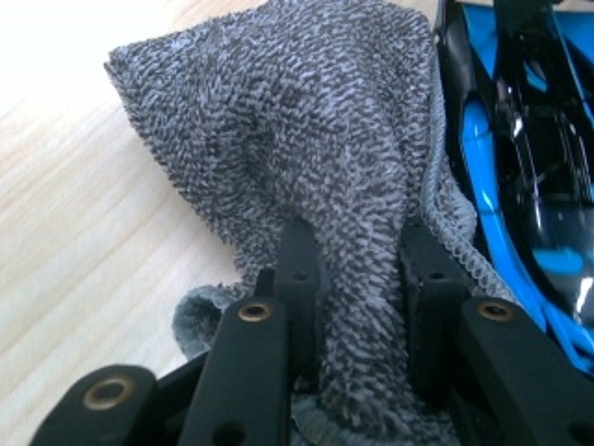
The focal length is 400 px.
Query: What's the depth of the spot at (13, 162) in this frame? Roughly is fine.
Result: 14 cm
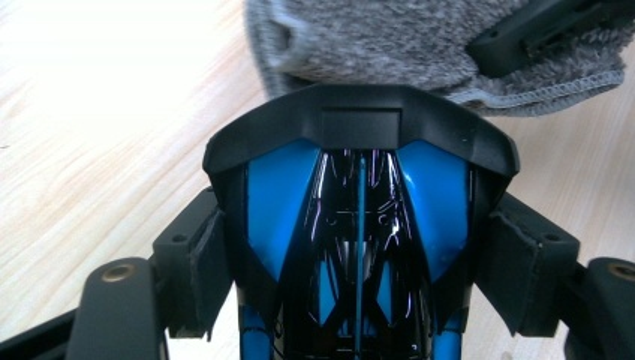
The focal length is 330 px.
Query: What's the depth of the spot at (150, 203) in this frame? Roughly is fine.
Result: 20 cm
